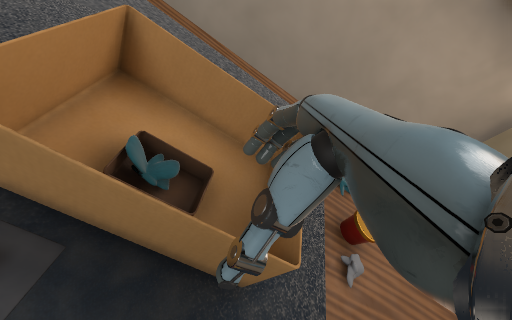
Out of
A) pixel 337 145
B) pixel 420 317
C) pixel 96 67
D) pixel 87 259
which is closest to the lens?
pixel 337 145

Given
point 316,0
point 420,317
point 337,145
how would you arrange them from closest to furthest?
point 337,145, point 420,317, point 316,0

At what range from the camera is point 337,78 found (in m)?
1.336

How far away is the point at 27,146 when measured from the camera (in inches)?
7.89

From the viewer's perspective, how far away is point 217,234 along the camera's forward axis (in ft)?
0.813

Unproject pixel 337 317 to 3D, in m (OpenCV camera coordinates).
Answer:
(0.159, 0.307, 0.438)

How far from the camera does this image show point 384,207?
0.062 m

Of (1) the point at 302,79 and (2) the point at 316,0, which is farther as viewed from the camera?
(1) the point at 302,79

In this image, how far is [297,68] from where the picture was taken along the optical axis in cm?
134.5

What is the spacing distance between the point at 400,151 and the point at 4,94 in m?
0.395

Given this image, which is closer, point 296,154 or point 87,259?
point 296,154

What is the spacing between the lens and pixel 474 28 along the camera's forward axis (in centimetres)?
105.5

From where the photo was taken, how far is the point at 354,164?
3.05 inches

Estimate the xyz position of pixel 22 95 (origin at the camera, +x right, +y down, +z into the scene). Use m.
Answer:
(-0.297, -0.082, 0.285)

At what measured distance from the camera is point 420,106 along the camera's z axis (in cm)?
134.6

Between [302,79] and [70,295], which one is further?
[302,79]

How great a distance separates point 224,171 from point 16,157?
30.6 cm

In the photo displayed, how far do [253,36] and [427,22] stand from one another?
86.1 cm

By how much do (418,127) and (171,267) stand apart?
35.1 centimetres

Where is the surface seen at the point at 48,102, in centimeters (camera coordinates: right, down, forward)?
(-31.0, -8.6, 33.5)

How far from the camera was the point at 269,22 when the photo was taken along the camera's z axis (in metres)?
1.213

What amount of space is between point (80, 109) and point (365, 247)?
710 mm

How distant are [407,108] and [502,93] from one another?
438 millimetres
